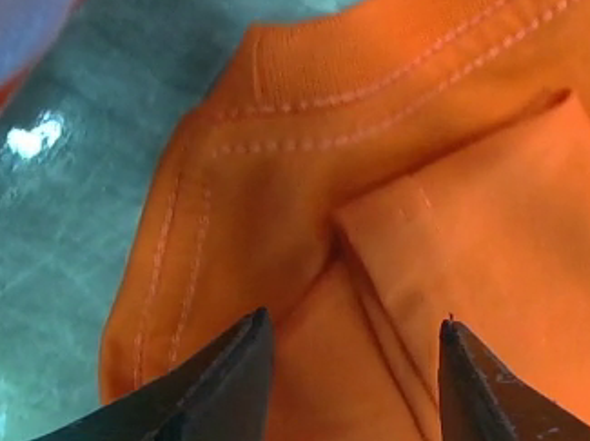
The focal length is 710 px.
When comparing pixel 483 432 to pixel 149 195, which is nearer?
pixel 483 432

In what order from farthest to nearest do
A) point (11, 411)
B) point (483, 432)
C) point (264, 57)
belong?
point (11, 411) → point (264, 57) → point (483, 432)

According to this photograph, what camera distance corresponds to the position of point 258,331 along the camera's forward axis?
0.449 ft

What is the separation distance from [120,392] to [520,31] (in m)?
0.124

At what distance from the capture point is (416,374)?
0.556 ft

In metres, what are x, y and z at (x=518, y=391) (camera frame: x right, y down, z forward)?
(0.033, 0.025, 0.100)

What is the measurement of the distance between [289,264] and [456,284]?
0.130 feet

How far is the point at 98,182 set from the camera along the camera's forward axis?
0.158 m

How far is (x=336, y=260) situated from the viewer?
0.539ft

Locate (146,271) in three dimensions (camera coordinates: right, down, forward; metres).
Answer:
(-0.033, 0.012, 0.165)

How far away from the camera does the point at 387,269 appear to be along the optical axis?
0.159 meters

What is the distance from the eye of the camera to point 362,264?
159 millimetres

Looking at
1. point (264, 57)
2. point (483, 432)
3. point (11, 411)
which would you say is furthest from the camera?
point (11, 411)

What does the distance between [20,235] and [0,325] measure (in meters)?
0.022

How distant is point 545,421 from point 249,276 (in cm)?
8.9

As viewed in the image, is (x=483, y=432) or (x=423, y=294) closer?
(x=483, y=432)

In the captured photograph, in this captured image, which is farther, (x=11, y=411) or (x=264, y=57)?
(x=11, y=411)

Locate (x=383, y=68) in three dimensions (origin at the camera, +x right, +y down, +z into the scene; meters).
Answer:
(0.019, -0.033, 0.153)

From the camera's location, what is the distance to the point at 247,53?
151 millimetres

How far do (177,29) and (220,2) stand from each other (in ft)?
0.034

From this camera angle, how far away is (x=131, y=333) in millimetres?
168

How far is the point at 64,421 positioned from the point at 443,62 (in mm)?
123

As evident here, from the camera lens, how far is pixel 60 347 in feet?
0.556
